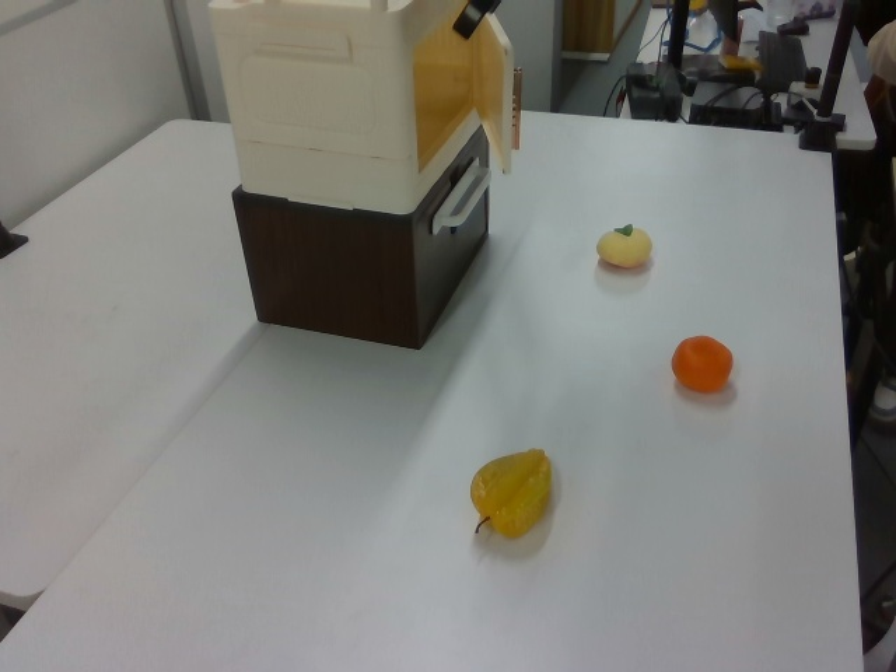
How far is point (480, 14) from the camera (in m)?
0.895
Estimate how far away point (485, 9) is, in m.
0.865
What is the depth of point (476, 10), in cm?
88.6
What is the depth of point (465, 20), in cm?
89.7
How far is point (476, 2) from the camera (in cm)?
86.4
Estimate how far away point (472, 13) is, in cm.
89.4
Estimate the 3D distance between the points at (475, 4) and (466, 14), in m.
0.025
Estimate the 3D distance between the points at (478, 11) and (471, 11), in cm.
0.9
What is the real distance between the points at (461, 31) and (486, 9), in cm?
5.0
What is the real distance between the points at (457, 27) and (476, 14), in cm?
2.7
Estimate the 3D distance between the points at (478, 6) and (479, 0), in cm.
0.6
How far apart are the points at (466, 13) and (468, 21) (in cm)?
0.9
